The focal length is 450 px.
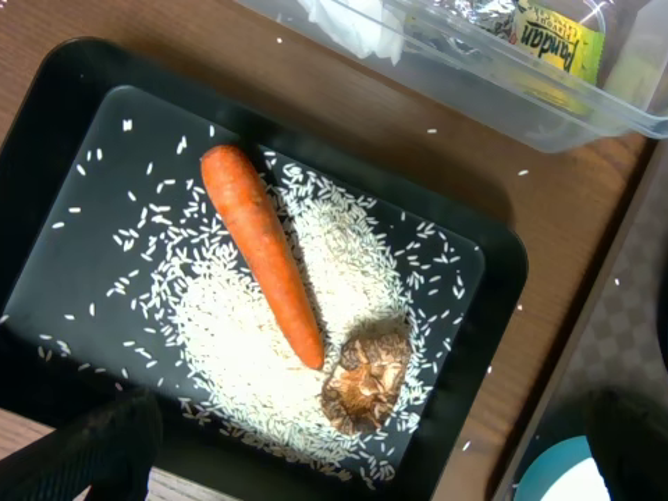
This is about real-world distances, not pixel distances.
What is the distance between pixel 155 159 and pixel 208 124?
37 millimetres

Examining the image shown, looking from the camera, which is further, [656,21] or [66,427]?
[656,21]

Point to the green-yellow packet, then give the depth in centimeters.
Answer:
[560,34], 26.2 centimeters

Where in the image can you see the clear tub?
[622,113]

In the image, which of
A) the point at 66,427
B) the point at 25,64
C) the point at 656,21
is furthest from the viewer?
the point at 25,64

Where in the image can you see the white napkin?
(350, 21)

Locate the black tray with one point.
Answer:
(59,181)

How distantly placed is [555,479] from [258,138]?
0.261 metres

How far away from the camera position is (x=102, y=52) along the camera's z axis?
0.244 m

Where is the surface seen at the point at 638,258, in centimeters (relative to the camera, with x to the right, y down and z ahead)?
(19.7, 0.5, 27.5)

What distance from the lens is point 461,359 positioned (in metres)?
0.265

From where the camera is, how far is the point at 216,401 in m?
0.273

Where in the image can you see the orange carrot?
(260, 258)

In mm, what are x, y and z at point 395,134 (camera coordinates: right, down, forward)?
(39, -72, 277)

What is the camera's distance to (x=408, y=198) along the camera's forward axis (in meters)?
0.261

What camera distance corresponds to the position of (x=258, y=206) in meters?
0.250

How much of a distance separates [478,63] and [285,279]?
146 millimetres

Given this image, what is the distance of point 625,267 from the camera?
27.5 centimetres

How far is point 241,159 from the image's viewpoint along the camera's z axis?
0.823ft

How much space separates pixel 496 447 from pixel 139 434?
248mm

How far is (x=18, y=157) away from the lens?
9.87 inches

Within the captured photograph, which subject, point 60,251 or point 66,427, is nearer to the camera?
point 66,427
